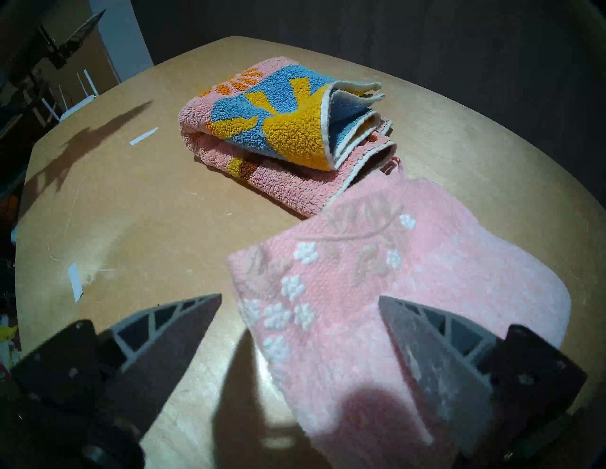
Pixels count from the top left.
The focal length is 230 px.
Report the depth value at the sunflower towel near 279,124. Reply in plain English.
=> Relative to the camera, the sunflower towel near 279,124 sits at a depth of 162 mm.
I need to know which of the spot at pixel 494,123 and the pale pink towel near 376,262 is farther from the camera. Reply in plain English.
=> Depth comparison of the spot at pixel 494,123 and the pale pink towel near 376,262: the farther is the spot at pixel 494,123.
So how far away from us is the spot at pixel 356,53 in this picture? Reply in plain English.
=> The spot at pixel 356,53 has a depth from the camera of 864 mm.
